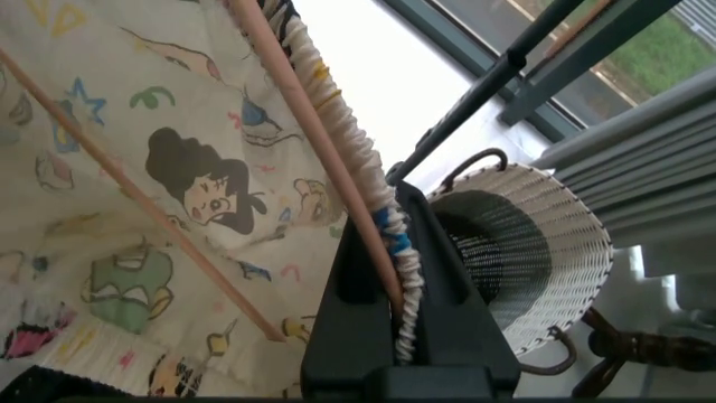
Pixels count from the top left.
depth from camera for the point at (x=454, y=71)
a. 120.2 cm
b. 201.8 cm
a.

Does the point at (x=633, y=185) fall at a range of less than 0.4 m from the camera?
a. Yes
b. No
b.

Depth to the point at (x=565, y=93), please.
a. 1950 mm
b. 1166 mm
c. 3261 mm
b.

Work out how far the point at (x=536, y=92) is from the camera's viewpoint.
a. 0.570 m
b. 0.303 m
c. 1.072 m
c.

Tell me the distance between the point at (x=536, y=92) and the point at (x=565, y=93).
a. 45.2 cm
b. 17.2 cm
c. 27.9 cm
b.

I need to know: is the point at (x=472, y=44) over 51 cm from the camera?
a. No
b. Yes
b.

